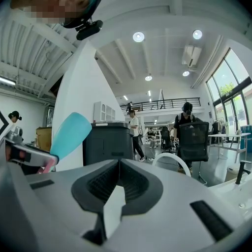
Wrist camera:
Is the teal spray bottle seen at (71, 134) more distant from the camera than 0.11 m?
Yep
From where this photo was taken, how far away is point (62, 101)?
0.57 m from the camera.
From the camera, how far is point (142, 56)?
3.65 m.
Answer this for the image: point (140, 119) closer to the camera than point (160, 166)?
Nope
